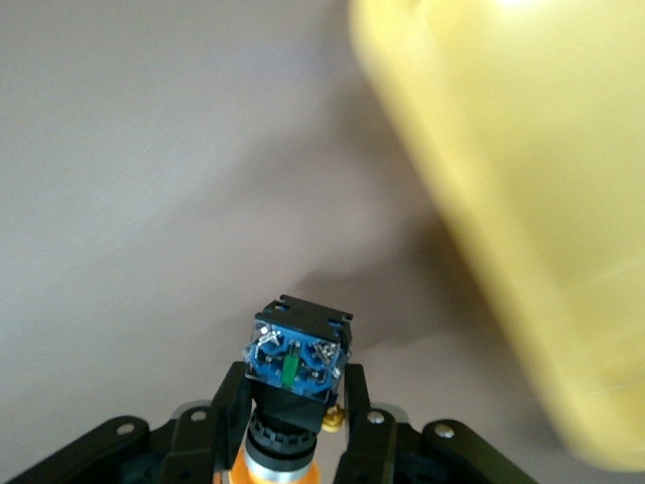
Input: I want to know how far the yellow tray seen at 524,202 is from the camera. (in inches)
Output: 7.2 in, roughly.
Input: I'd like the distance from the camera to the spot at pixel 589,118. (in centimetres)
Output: 17.5 cm.
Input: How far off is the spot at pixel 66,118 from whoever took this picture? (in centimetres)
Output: Estimated at 18.1 cm.
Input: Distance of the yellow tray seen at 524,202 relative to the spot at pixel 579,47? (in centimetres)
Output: Somewhere around 7.0 cm.
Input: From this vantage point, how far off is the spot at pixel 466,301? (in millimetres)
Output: Approximately 197 mm.
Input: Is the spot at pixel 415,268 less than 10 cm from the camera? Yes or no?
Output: no
